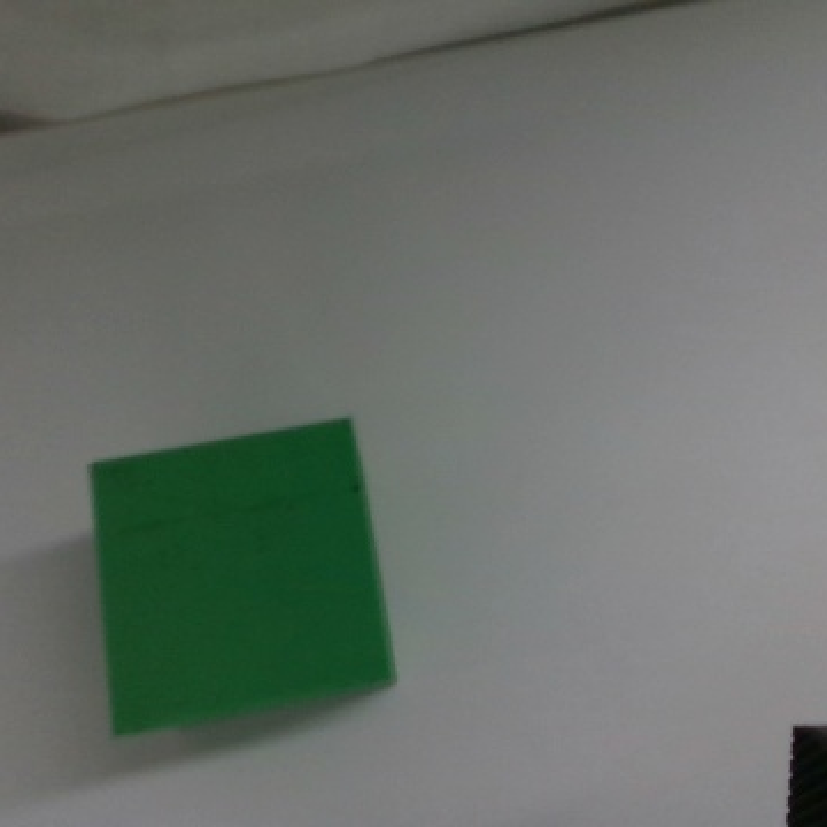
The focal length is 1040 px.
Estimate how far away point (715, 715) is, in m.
0.233
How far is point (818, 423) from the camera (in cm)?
24.4
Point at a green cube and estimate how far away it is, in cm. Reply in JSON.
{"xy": [242, 573], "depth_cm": 19.9}
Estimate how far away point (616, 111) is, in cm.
26.3
